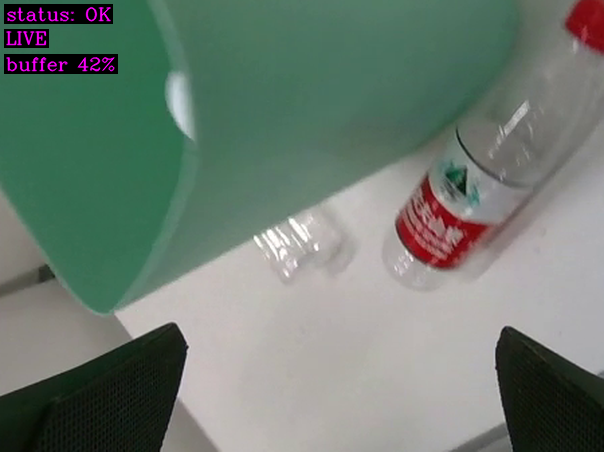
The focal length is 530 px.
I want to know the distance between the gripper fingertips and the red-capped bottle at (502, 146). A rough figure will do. Estimated at 221 millimetres.
